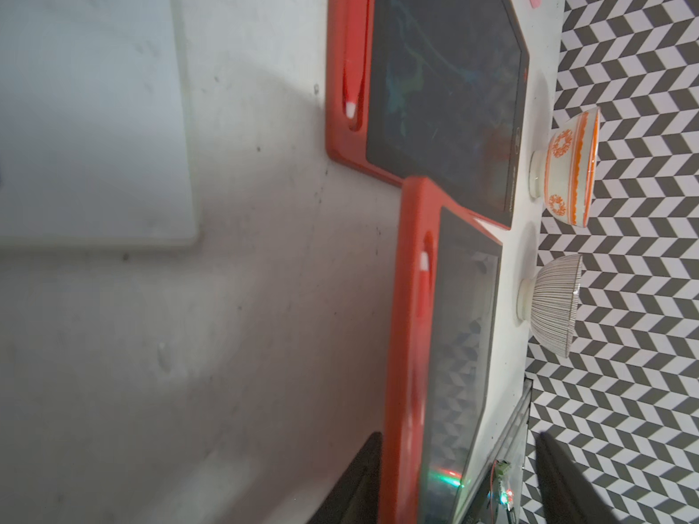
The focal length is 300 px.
Tell me the distance from the viewpoint to the surface at column 157, row 138. It's roughly 7.0 cm from the lens.
What's the depth of the surface at column 634, row 289 in this frame? I'd say 44.7 cm.
Looking at this photo, would you say the surface at column 216, row 181 is nearer to the camera than the surface at column 677, row 18? yes
Report the depth value at the surface at column 211, row 203. Its depth is about 8.1 cm.
How far is the surface at column 155, row 206 from where the picture was taken? The camera is 7.1 cm from the surface at column 155, row 206.
What is the distance between the camera and the surface at column 266, row 21? 8.6 cm.
